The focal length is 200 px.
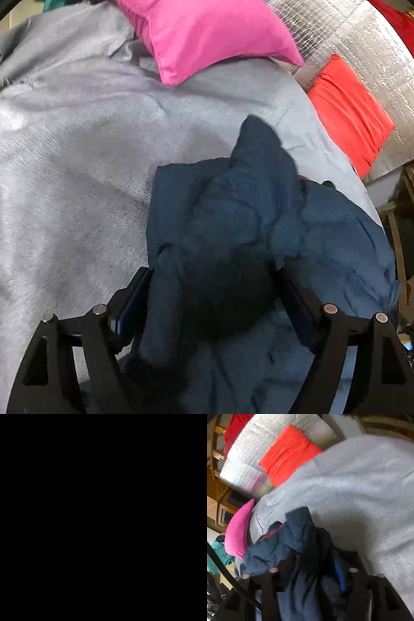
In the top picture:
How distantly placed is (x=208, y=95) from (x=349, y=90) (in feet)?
2.007

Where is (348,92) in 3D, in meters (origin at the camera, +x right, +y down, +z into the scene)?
(0.494, -0.418, 0.470)

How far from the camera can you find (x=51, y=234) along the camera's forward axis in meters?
0.102

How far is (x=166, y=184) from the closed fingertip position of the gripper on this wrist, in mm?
66

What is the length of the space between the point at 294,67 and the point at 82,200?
32.99 inches

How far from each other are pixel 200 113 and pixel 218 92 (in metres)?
0.097

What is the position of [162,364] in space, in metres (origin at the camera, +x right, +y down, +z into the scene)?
(-0.022, 0.073, 0.067)

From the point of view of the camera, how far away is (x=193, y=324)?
88mm

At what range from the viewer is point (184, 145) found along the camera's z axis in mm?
192

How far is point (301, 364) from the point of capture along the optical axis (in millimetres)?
78

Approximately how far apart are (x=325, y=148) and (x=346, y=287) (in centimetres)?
38.4

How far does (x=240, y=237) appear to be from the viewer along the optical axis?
109 millimetres

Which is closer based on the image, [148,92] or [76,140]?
[76,140]

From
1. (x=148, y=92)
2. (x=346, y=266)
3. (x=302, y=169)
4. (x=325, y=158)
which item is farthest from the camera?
(x=325, y=158)

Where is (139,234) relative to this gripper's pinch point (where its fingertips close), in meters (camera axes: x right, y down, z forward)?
(-0.052, -0.023, 0.004)

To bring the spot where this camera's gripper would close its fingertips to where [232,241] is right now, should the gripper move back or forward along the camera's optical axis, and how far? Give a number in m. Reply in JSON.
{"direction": "back", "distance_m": 0.021}

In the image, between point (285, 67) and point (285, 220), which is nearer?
point (285, 220)

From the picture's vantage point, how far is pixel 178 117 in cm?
20.1

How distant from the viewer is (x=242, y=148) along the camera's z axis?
136 millimetres

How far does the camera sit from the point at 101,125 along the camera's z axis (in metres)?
0.151

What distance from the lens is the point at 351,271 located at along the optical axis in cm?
12.1

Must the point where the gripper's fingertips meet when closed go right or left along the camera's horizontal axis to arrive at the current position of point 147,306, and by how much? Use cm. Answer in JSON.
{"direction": "left", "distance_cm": 3.5}

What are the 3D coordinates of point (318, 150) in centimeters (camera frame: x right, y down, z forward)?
(24.1, -12.7, 36.5)

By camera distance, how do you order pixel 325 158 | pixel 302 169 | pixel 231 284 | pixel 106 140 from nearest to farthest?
1. pixel 231 284
2. pixel 106 140
3. pixel 302 169
4. pixel 325 158

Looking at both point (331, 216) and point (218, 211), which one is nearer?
point (218, 211)

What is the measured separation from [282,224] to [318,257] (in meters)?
0.041

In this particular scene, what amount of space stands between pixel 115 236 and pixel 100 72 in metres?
0.229
